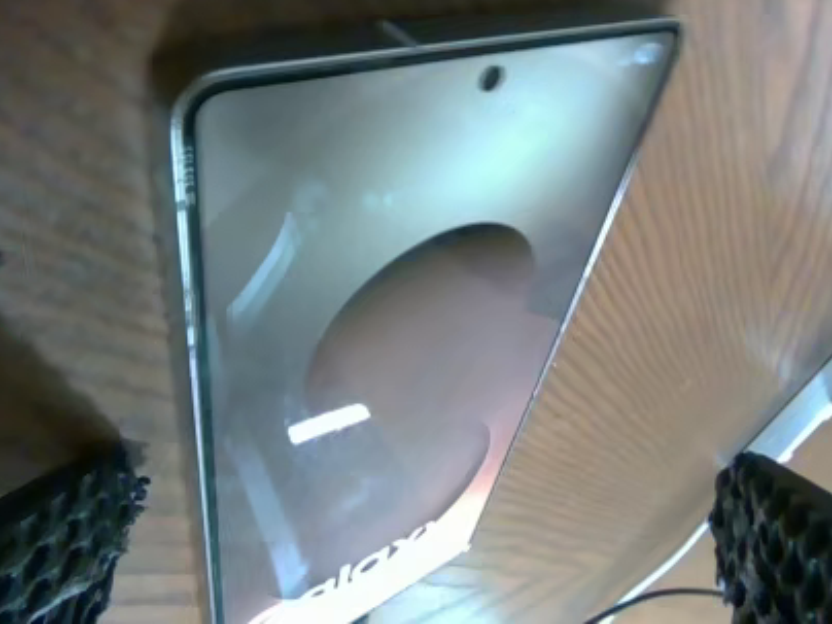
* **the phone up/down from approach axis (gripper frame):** up by 5 centimetres
